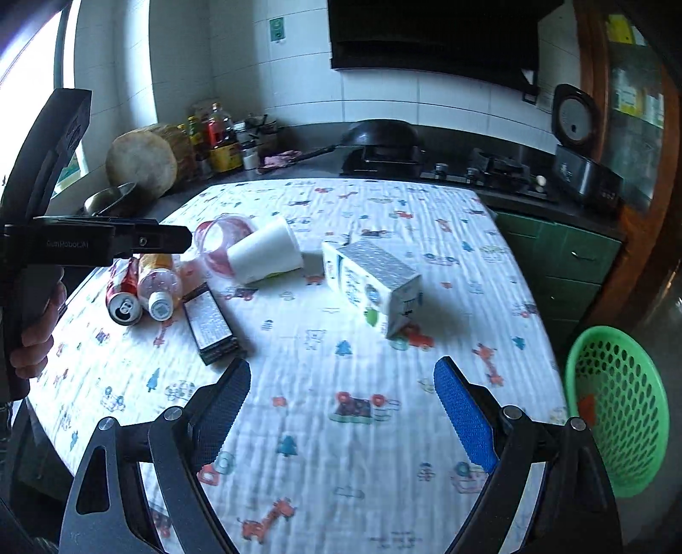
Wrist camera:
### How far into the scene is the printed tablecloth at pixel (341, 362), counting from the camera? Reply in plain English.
Roughly 24 cm from the viewpoint.

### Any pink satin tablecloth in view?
nope

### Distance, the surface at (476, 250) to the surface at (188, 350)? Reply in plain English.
Just about 43 cm.

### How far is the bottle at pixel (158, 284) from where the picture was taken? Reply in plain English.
26 cm, roughly.

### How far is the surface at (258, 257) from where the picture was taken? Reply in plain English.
I'd estimate 31 cm.

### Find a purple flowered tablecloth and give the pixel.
I'd need a view that shows the purple flowered tablecloth, and this one doesn't.

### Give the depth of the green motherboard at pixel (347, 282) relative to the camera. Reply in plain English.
I can't see the green motherboard here.

